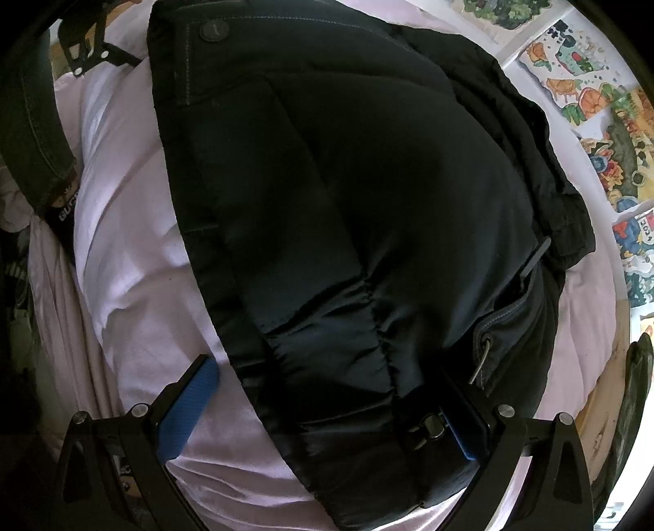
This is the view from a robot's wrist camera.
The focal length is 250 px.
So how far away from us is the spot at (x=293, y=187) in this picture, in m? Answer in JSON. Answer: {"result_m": 0.083}
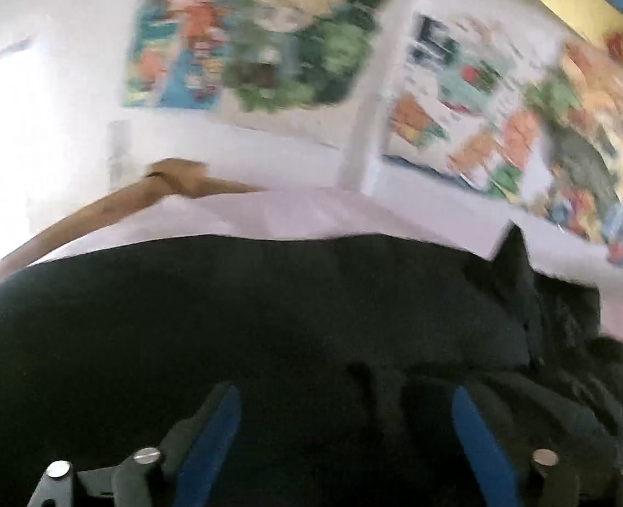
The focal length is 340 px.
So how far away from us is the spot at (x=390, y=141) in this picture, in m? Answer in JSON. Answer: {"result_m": 0.537}
